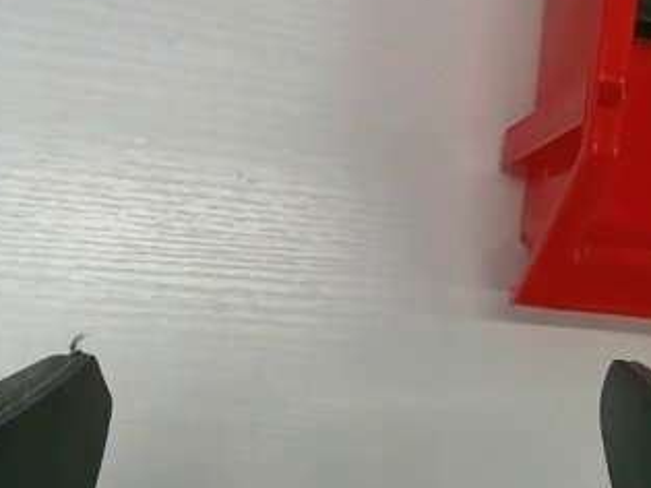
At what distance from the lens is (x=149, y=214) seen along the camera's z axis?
11.58 inches

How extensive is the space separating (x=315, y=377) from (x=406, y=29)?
4.87 inches

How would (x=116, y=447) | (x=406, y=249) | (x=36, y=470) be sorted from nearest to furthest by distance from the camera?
(x=36, y=470), (x=116, y=447), (x=406, y=249)

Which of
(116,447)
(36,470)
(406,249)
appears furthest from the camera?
(406,249)

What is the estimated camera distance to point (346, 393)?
0.297 metres

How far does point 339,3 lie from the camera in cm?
31.1

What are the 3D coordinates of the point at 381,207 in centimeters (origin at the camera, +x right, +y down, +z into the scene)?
(1.9, -1.2, 30.5)

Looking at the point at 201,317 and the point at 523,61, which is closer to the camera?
the point at 201,317

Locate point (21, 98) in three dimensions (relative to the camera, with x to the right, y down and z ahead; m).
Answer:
(-0.096, -0.046, 0.293)

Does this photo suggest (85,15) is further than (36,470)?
Yes

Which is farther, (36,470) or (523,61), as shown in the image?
(523,61)

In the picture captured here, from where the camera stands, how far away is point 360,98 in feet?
1.012

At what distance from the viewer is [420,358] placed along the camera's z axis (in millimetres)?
302

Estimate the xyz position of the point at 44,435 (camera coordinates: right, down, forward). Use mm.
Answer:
(-39, 26, 125)

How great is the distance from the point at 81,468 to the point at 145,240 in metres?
0.158

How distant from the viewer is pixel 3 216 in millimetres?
288

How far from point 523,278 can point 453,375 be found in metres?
0.048

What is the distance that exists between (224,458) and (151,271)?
2.53 inches

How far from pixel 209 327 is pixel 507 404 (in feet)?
0.343

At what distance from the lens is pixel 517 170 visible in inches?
12.34

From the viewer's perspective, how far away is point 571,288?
27.7 centimetres

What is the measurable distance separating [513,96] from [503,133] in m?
0.014

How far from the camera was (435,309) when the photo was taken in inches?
11.98
